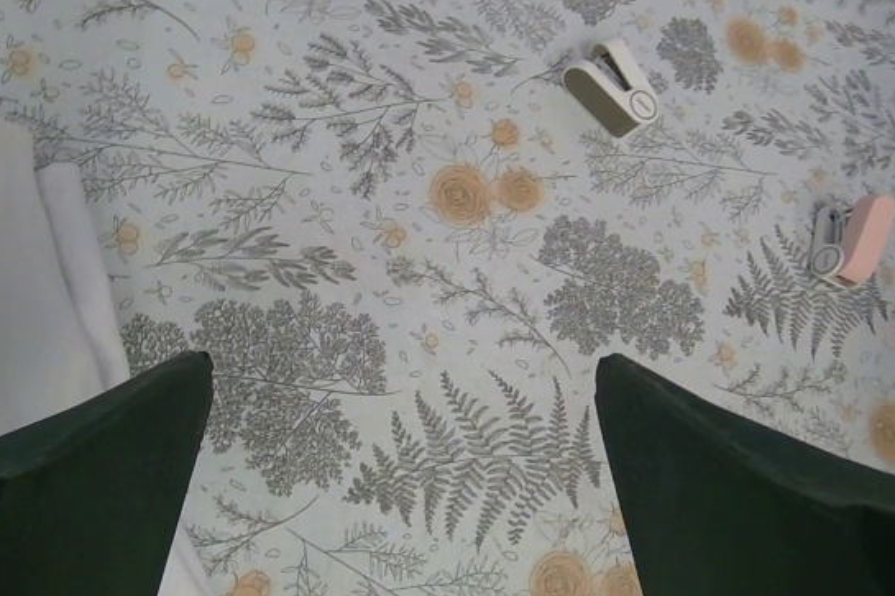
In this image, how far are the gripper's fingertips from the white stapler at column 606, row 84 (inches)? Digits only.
12.9

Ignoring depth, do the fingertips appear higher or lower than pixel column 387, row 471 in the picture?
higher

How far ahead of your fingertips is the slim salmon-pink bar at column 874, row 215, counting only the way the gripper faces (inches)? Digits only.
9.3

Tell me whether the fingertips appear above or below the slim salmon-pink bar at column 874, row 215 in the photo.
below

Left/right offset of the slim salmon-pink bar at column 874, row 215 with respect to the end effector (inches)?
right: 12.8

